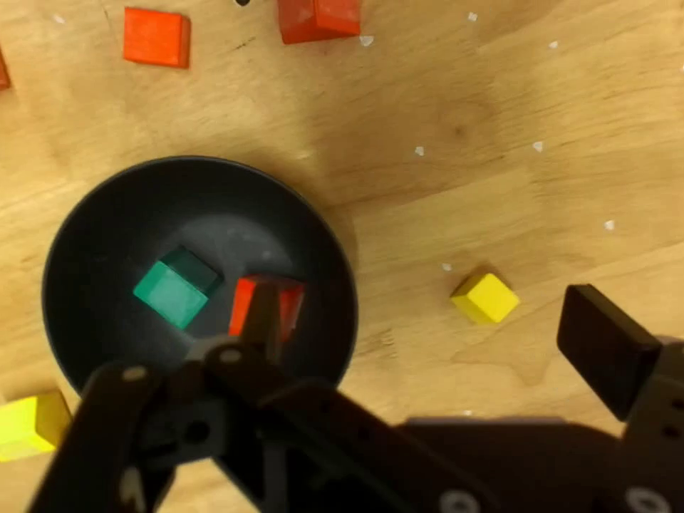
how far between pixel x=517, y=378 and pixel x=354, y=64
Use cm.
Approximately 23.3 centimeters.
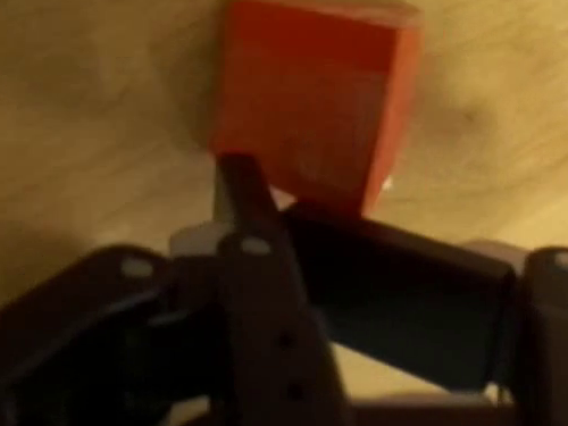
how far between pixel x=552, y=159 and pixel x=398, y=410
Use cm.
Approximately 14.4 centimeters.
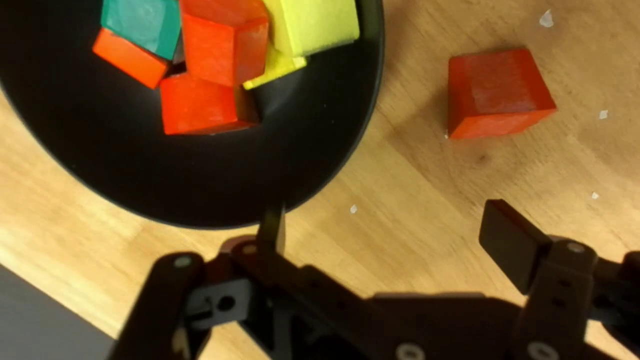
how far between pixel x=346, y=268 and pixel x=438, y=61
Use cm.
Approximately 15.3 centimeters.
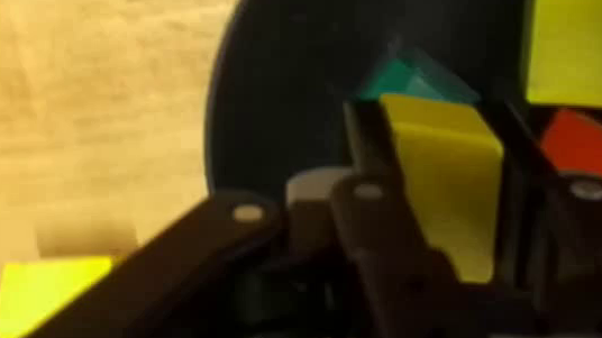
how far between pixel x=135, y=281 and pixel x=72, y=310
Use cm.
Approximately 0.9 centimeters.
